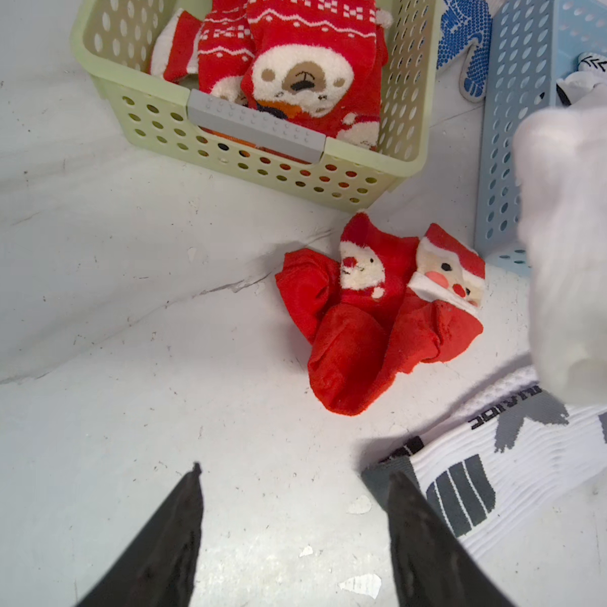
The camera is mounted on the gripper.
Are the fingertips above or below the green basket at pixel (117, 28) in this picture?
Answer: Below
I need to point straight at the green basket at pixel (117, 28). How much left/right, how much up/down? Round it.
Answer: 4 in to the left, then 5 in up
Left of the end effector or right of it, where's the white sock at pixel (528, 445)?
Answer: Right
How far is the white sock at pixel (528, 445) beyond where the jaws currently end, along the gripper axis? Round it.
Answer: Roughly 5 in
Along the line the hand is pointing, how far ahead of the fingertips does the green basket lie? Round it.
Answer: Roughly 8 in
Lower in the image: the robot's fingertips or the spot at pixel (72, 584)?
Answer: The spot at pixel (72, 584)
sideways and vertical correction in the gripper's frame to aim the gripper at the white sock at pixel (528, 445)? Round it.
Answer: 7 in to the right, then 5 in down
